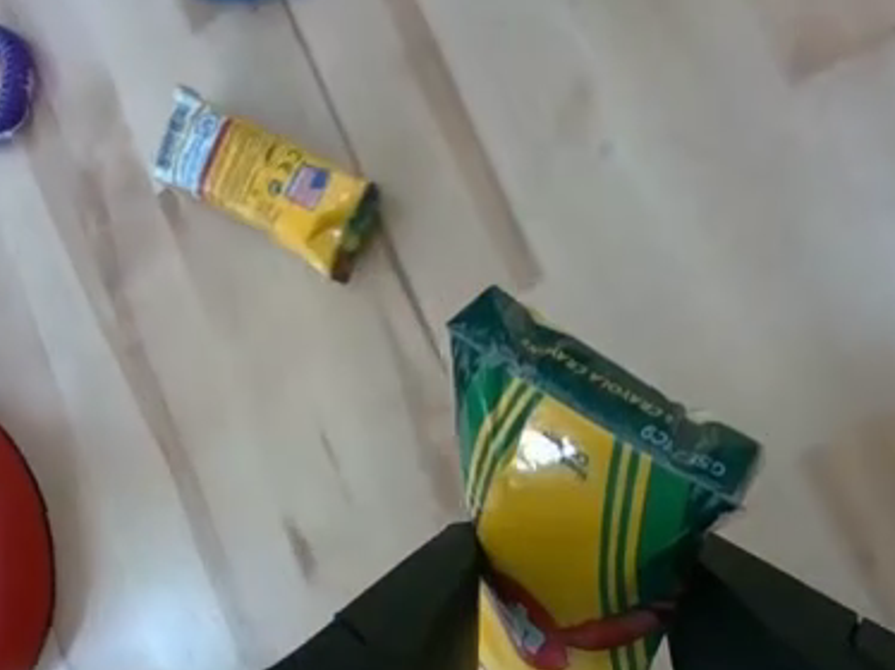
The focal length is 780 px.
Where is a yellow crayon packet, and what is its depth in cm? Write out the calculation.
Position in the image: (228, 163)
Opposite edges: (244, 218), (286, 140)
Span in the image = sqrt((286 - 244)^2 + (218 - 140)^2) = 89 px
Real span ≈ 3.0 cm
Distance from the camera = focal length * real span / span in the image = 780 * 3.0 / 89 = 26.3 cm
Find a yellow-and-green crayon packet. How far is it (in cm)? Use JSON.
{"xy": [606, 479], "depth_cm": 8.5}
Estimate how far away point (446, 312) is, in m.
0.26
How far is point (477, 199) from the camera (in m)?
0.25
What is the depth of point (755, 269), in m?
0.22
